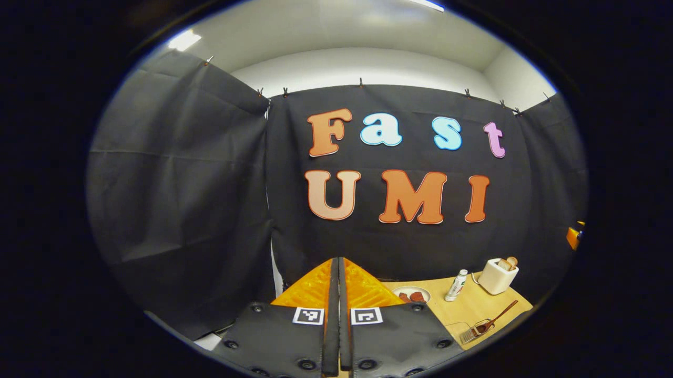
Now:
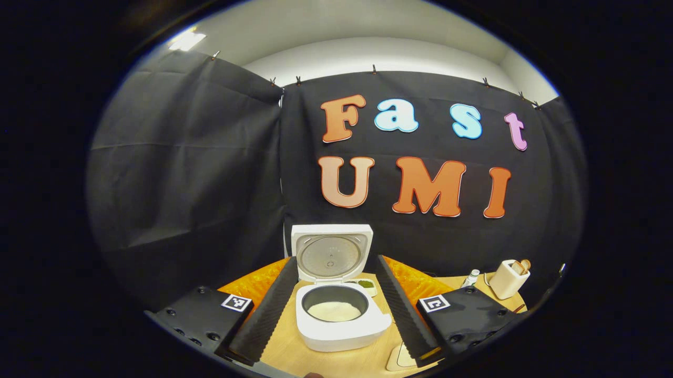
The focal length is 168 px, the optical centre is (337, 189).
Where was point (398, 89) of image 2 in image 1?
[383, 103]
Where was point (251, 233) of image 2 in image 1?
[240, 248]
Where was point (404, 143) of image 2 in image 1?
[388, 156]
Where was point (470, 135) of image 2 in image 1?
[451, 147]
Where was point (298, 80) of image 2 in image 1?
[285, 91]
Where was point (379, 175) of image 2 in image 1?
[365, 187]
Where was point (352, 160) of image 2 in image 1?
[339, 174]
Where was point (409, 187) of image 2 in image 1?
[394, 198]
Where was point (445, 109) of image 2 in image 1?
[427, 122]
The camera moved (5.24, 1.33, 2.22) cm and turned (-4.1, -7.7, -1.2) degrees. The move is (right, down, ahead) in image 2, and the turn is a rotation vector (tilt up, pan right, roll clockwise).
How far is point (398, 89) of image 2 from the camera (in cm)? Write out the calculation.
In image 1: (383, 103)
Lens distortion: too large to triangulate
Depth: about 76.2 cm
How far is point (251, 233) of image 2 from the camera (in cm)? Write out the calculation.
In image 1: (240, 248)
Lens distortion: too large to triangulate
Depth: about 81.0 cm
